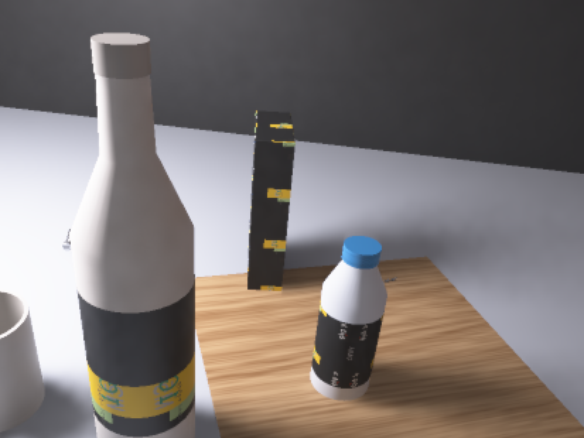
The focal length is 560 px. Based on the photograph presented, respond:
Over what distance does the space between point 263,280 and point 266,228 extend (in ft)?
0.217

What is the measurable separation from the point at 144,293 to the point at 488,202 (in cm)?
68.4

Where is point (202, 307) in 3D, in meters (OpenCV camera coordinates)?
(-0.094, 0.094, 0.587)

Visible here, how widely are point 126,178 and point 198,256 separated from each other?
36.9 cm

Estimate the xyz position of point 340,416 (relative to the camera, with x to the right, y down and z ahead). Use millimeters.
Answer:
(41, 168, 471)

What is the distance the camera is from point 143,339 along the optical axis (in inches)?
13.62

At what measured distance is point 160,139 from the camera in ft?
3.316

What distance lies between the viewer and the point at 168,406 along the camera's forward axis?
0.383 meters

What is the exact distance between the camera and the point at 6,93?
108.1 cm

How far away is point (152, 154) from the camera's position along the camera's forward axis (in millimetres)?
322

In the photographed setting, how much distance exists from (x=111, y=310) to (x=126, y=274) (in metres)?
0.029

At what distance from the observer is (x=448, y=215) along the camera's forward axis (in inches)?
32.85

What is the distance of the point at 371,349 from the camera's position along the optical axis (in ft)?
1.538

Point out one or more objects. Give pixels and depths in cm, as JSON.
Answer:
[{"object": "bottle", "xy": [349, 322], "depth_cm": 44.7}, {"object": "box", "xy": [270, 199], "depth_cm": 57.1}]

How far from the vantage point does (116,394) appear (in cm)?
36.7
